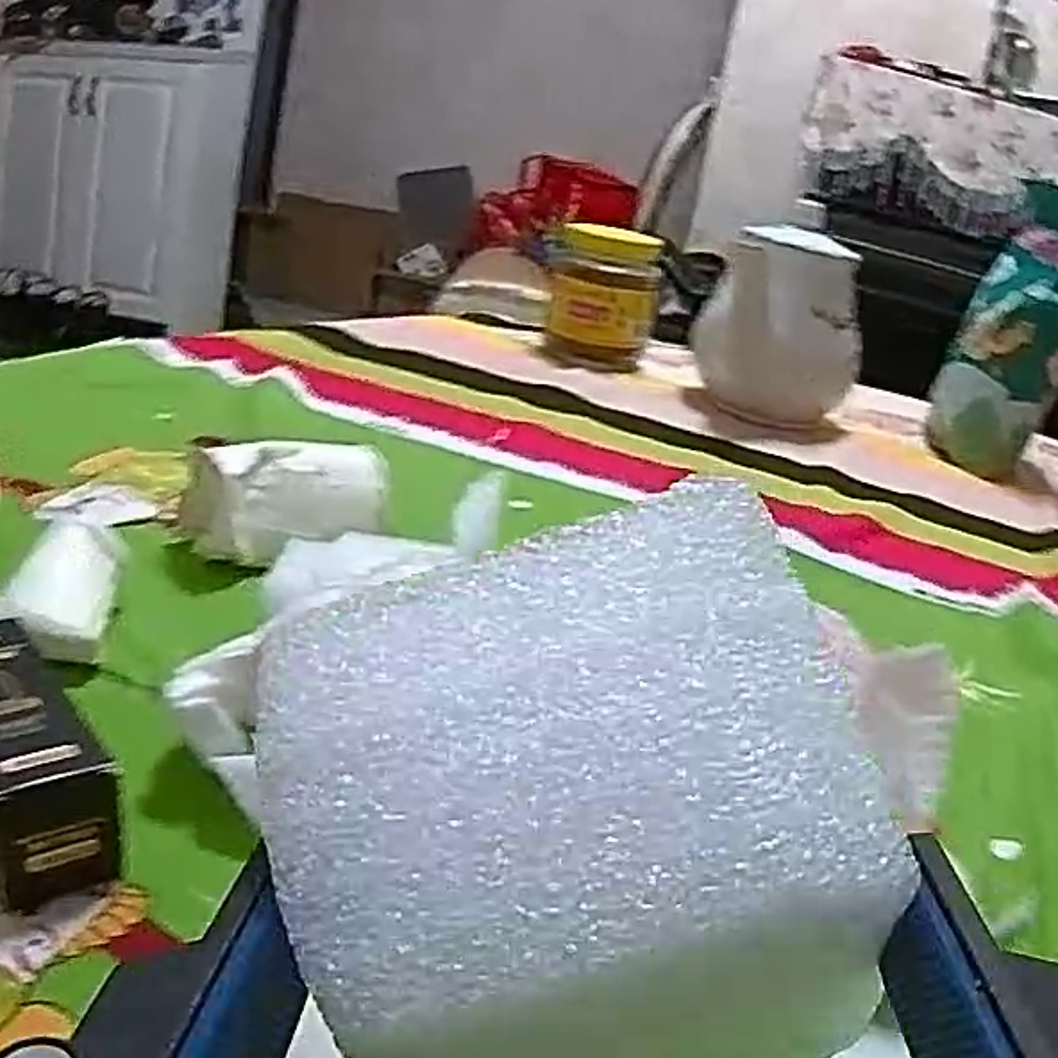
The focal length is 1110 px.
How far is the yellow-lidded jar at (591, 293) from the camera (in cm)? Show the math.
Physical size ≈ 9.0 cm
Edges: (548, 291), (660, 298)
Apparent size = sqrt((660 - 548)^2 + (298 - 291)^2) = 112 px
Depth = focal length * physical size / apparent size = 1110 * 9.0 / 112 = 89.2 cm
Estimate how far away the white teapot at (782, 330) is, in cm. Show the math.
Physical size ≈ 12.4 cm
Edges: (697, 317), (861, 343)
Apparent size = sqrt((861 - 697)^2 + (343 - 317)^2) = 166 px
Depth = focal length * physical size / apparent size = 1110 * 12.4 / 166 = 82.9 cm
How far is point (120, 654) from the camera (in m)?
0.368
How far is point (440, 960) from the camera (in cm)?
9.4
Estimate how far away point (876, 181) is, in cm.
231.6
